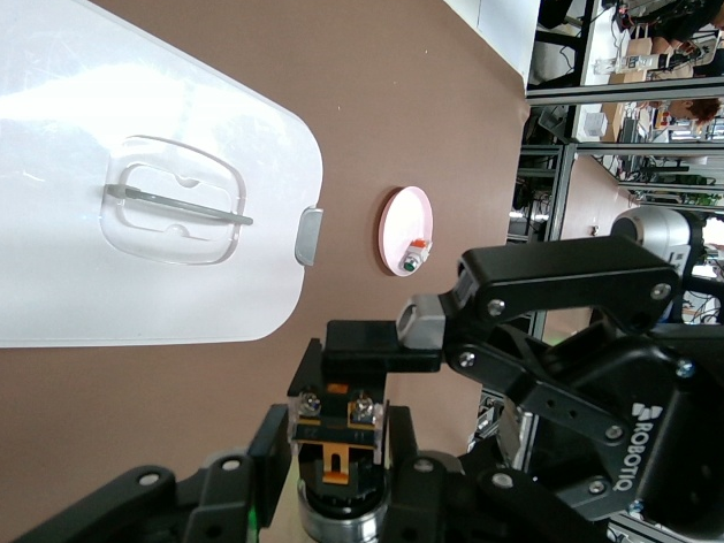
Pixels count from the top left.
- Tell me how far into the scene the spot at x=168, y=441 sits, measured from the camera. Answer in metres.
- 0.569 metres or so.
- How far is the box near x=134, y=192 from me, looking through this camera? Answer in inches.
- Maybe 13.3 inches.
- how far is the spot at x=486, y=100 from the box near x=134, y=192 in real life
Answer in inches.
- Straight line: 39.5 inches.
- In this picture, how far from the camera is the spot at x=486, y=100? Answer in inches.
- About 44.6 inches.
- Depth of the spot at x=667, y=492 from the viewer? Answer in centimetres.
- Close to 14.1 centimetres.
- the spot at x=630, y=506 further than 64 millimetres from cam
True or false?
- true
